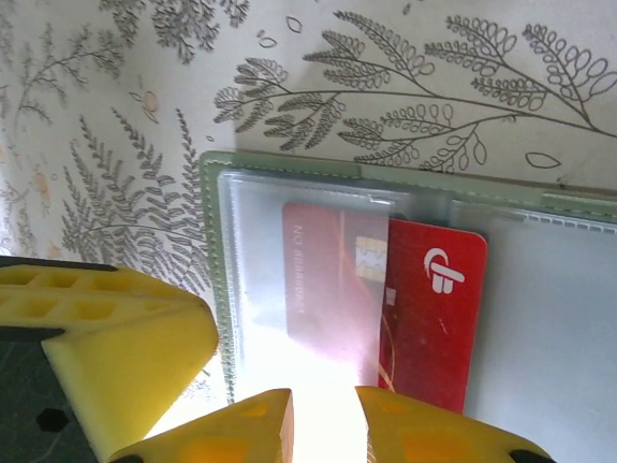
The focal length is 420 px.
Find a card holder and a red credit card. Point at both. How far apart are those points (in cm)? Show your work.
Card holder: at (564, 374), depth ≈ 8.7 cm
Red credit card: at (436, 263), depth ≈ 9.4 cm
Offset across the image ≈ 3.4 cm
Depth offset = 9.4 - 8.7 = 0.7 cm
Total distance = √(offset across the image² + depth offset²) = √(3.4² + 0.7²) = 3.5 cm
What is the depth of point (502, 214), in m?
0.088
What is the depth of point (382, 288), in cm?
10.4
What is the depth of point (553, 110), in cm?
8.1
